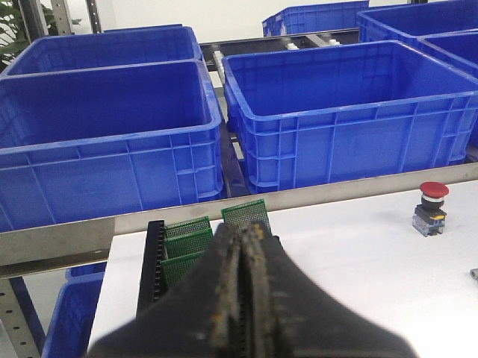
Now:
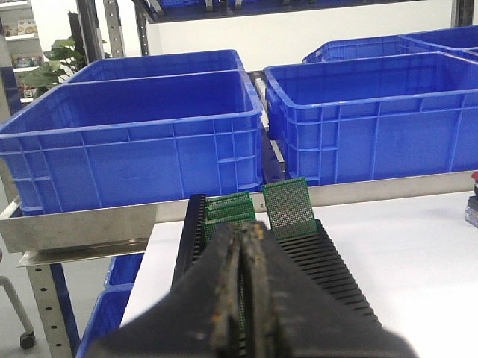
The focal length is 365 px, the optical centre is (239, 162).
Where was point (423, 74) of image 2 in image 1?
[380, 62]
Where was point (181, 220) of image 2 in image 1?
[142, 232]
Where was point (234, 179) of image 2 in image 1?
[194, 188]
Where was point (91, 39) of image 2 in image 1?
[30, 11]
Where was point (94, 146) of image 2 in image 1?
[42, 165]
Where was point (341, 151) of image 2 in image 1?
[299, 157]
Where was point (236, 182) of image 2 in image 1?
[196, 191]
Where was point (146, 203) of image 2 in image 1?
[102, 216]
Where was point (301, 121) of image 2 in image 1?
[260, 131]
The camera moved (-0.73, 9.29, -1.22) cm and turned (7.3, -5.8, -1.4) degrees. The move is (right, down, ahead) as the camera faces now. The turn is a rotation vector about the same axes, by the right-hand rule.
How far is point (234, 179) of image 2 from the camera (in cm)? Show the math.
In image 1: (194, 188)
Lens distortion: small
Corrected for the turn = (194, 188) rotated by (-7.3, 5.8, 1.4) degrees = (230, 234)
Parallax in y = 234 - 179 = 55 px
Pixels from centre = 234 - 162 = 72 px
Depth = (focal length * move down - pixels from centre * move ahead) / parallax = (365 * 9.29 - 72 * (-1.22)) / 55 = (3390.85 - (-87.84)) / 55 = 3478.69 / 55 = 63.2 cm
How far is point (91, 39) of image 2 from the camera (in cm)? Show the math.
In image 1: (30, 11)
Lens distortion: small
Corrected for the turn = (30, 11) rotated by (-7.3, 5.8, 1.4) degrees = (87, 65)
Parallax in y = 65 - 39 = 26 px
Pixels from centre = 65 - 162 = -97 px
Depth = (focal length * move down - pixels from centre * move ahead) / parallax = (365 * 9.29 - (-97) * (-1.22)) / 26 = (3390.85 - 118.34) / 26 = 3272.51 / 26 = 125.9 cm
